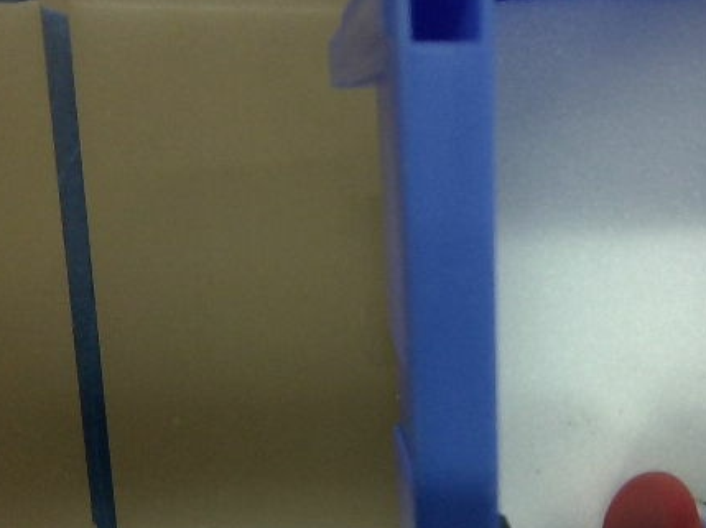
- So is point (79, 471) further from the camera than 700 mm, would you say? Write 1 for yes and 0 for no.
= 0
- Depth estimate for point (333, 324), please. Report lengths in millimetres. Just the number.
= 326
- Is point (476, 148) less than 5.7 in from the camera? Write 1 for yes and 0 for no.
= 1
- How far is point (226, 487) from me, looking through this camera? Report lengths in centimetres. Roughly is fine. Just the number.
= 34
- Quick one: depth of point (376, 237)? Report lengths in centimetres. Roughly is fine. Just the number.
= 32
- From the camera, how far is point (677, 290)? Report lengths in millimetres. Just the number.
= 290
